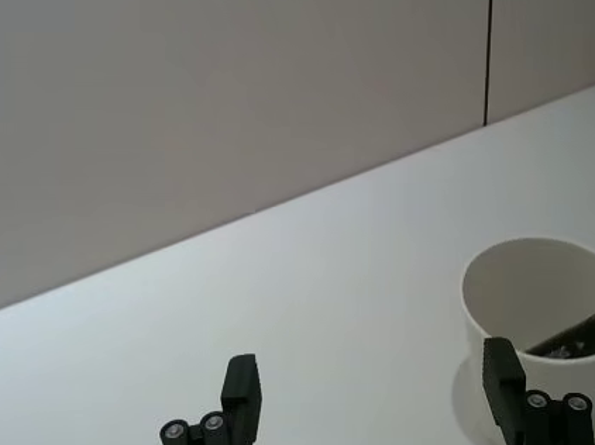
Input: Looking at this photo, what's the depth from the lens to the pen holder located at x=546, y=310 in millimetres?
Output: 320
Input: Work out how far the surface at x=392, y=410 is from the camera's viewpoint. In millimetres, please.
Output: 365
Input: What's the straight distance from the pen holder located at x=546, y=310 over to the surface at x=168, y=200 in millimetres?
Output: 331
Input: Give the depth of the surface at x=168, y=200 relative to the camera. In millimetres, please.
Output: 509
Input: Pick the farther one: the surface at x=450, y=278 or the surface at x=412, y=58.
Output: surface at x=412, y=58
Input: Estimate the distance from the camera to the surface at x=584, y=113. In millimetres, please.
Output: 605
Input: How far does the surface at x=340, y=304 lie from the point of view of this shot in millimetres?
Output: 440
